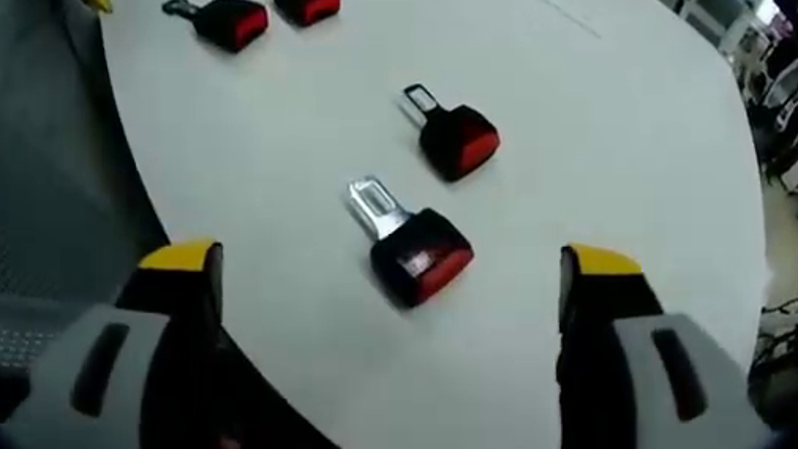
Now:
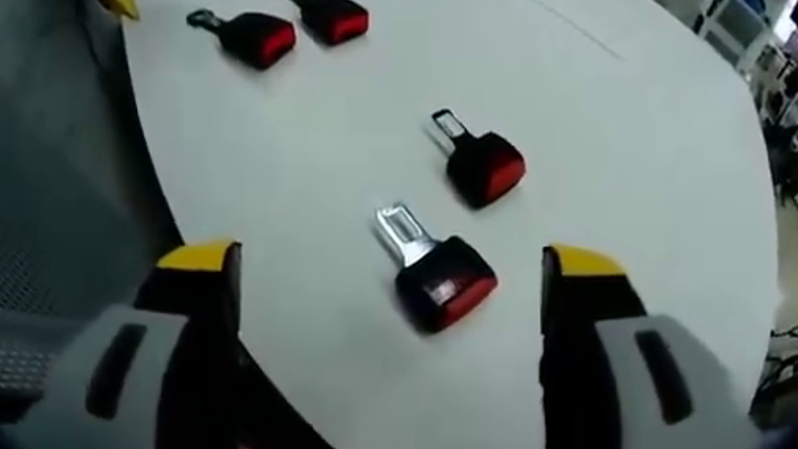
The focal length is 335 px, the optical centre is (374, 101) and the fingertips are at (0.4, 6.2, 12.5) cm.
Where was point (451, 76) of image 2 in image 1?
[423, 53]
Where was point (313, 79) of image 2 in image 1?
[286, 60]
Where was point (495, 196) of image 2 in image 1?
[469, 169]
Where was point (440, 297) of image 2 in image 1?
[414, 269]
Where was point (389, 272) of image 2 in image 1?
[364, 246]
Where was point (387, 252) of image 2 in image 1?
[361, 226]
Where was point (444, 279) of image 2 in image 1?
[419, 251]
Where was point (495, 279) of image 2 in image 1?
[471, 250]
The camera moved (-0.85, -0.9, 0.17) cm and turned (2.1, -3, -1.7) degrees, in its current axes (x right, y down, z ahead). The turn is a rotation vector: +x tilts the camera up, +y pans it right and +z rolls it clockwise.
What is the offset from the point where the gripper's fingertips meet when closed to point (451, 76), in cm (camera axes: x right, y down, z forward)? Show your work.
In image 1: (423, 53)
Lens distortion: small
Without the rotation = (423, 53) rotated by (-2.1, 3, 1.7) degrees = (442, 67)
Parallax in x = 442 - 451 = -9 px, too small to triangulate
Depth by eye ≈ 33.8 cm
Right of the camera ≈ 7.9 cm
Down from the camera ≈ -2.6 cm
From the fingertips = (right, down, depth) - fingertips = (7.9, -2.6, 33.8) - (0.4, 6.2, 12.5) = (7.5, -8.8, 21.3) cm
Between the fingers? no
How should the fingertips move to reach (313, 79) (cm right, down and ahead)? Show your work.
In image 1: (286, 60)
Lens distortion: small
Without the rotation = (286, 60) rotated by (-2.1, 3, 1.7) degrees = (306, 71)
Parallax in y = 71 - 79 = -8 px, too small to triangulate
Depth by eye ≈ 31.1 cm
Right of the camera = (x - centre x) * depth / focal length = (313 - 374) * 31.1 / 335 = -5.7 cm
Down from the camera = (y - centre y) * depth / focal length = (79 - 101) * 31.1 / 335 = -2.0 cm
From the fingertips = (right, down, depth) - fingertips = (-5.7, -2.0, 31.1) - (0.4, 6.2, 12.5) = (-6.1, -8.2, 18.6) cm
Between the fingers? no
